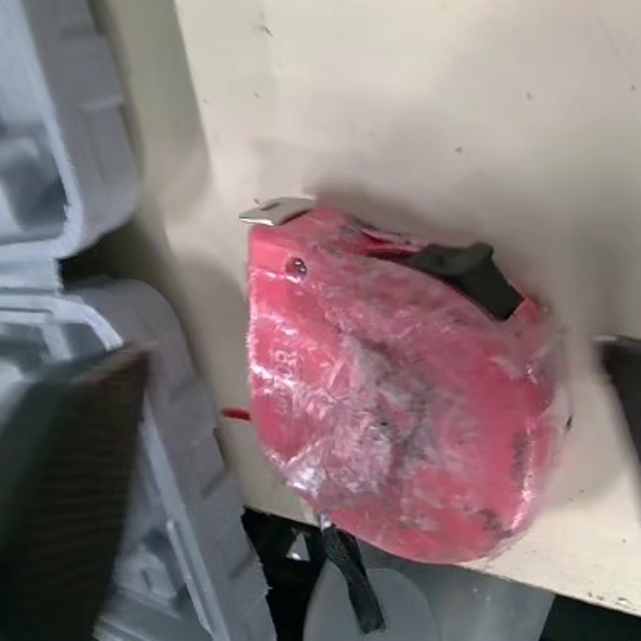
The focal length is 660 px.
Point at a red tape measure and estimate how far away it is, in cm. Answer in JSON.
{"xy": [406, 409], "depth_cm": 10.2}
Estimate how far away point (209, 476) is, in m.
0.158
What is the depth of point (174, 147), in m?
0.136
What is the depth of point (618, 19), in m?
0.085
